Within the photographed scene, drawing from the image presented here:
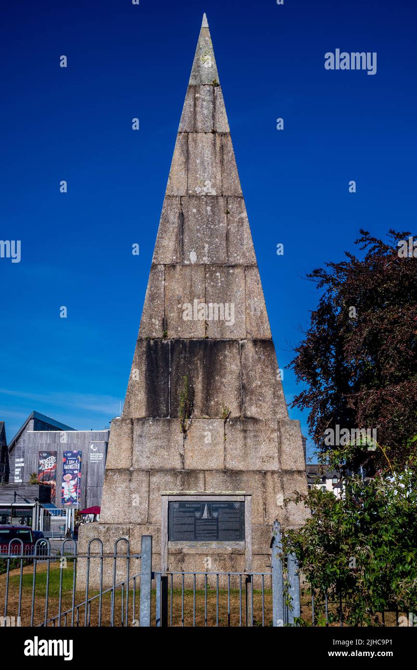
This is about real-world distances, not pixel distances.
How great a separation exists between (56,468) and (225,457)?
3833 cm

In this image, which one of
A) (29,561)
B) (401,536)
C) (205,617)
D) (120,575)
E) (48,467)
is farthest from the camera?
(48,467)

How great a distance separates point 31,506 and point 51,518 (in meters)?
1.42

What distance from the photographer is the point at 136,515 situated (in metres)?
11.1

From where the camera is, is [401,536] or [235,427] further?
[235,427]

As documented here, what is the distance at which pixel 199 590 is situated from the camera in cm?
1066

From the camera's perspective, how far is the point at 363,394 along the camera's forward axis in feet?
55.4

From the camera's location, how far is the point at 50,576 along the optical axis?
41.5ft

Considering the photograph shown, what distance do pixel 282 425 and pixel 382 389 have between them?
5938 millimetres

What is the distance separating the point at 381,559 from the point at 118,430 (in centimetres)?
671

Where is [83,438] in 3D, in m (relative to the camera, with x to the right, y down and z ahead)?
(-10.10, 8.36, 47.31)

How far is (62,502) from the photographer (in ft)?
147

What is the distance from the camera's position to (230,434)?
37.6 feet

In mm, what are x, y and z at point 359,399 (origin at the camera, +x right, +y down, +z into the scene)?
(4383, 1881, 17062)

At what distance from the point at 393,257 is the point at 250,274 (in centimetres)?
781

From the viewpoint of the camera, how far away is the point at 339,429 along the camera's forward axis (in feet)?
67.5

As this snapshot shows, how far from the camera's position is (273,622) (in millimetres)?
7039

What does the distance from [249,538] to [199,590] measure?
4.29ft

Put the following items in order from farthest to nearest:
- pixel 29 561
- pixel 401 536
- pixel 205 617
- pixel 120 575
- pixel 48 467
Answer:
pixel 48 467, pixel 29 561, pixel 120 575, pixel 205 617, pixel 401 536

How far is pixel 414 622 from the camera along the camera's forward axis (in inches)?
240

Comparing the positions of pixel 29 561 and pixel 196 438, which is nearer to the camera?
pixel 196 438

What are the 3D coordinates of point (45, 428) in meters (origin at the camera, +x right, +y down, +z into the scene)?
(-14.85, 8.46, 53.38)

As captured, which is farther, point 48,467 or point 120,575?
point 48,467
